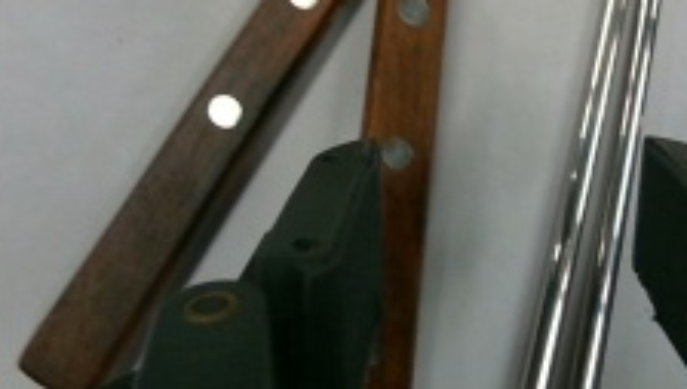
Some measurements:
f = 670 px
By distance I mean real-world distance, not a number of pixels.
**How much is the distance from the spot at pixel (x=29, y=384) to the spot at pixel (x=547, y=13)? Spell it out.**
Thirteen centimetres

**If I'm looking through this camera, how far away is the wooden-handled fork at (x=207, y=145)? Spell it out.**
Thirteen centimetres

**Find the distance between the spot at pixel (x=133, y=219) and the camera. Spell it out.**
Thirteen centimetres

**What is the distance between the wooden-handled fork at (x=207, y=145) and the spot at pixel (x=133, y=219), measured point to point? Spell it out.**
Two centimetres

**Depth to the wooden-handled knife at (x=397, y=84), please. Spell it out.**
Thirteen centimetres

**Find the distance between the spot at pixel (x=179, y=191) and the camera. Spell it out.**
Thirteen centimetres

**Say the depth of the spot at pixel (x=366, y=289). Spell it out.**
Nine centimetres

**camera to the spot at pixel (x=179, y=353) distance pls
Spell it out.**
Seven centimetres

